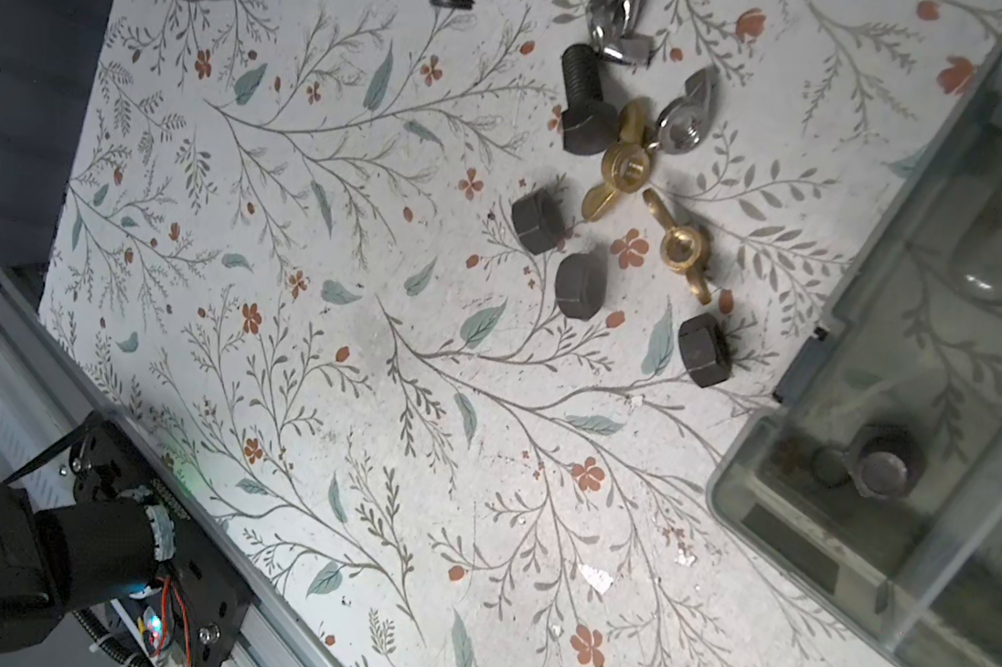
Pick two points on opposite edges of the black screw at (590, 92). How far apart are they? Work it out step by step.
Actual span ≈ 4.4 cm
Edge pixels: (590, 47), (590, 155)
Span in pixels = 155 − 47 = 108 px
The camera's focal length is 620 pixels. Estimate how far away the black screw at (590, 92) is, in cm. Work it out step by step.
Depth = focal length × actual span ÷ span in pixels = 620 × 4.4 ÷ 108 = 25.3 cm
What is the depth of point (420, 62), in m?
0.320
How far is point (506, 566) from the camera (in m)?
0.302
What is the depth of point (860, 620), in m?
0.189
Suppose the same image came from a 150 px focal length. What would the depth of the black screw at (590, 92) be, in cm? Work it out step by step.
Depth = focal length × actual span ÷ span in pixels = 150 × 4.4 ÷ 108 = 6.1 cm
